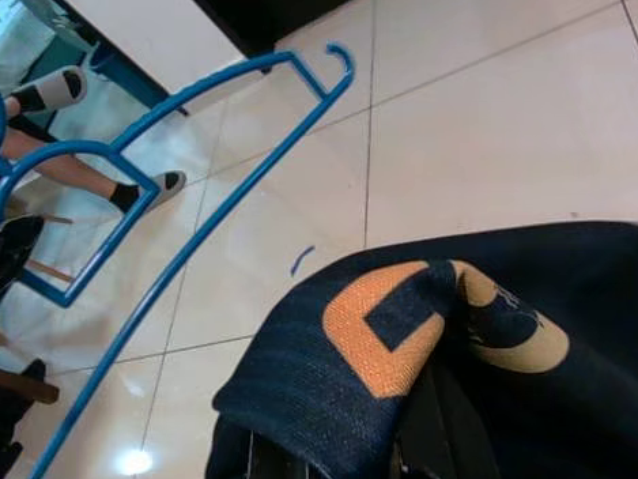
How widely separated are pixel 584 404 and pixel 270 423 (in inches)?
2.33

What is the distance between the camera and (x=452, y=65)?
3.861 feet

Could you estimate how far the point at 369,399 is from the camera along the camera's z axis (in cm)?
6.9

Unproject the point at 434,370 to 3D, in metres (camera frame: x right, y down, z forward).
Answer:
(0.016, 0.018, 0.077)

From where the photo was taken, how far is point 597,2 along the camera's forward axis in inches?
41.57

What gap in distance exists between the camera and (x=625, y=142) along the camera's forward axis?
0.889 m

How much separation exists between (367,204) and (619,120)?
46.0 cm

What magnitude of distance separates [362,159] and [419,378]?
3.700 feet

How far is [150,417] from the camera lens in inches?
46.09

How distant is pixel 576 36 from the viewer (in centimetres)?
104.1

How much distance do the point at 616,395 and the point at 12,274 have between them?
0.248 meters

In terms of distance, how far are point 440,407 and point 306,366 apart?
0.018 m

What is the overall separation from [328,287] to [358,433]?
0.022 m

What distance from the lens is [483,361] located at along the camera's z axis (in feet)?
0.308

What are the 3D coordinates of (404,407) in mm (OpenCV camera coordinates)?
(11, 21, 71)

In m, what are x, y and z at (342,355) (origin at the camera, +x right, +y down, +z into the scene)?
(0.003, 0.015, 0.073)

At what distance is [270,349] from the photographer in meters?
0.078

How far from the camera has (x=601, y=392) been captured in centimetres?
9.7
